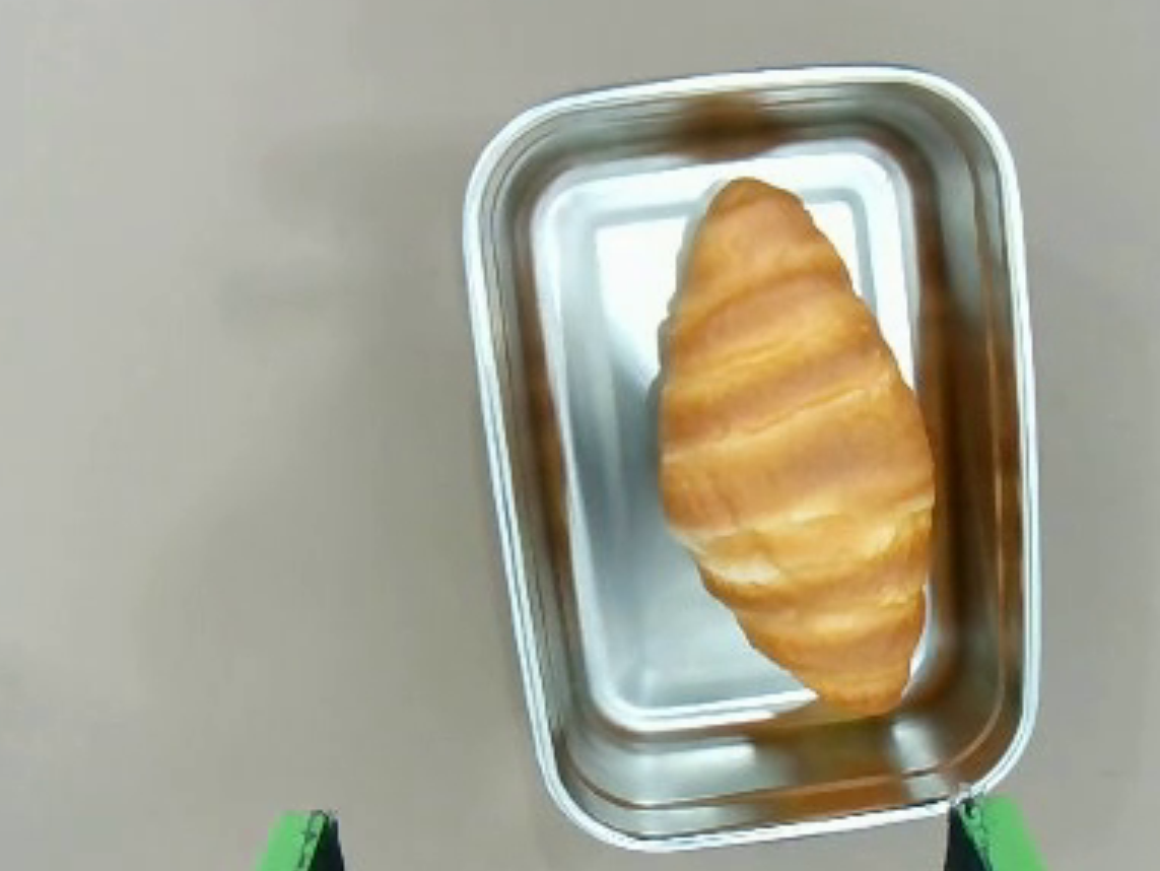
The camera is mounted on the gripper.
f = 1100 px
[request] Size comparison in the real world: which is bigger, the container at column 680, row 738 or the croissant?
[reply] the container
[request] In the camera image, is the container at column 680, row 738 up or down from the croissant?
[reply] down
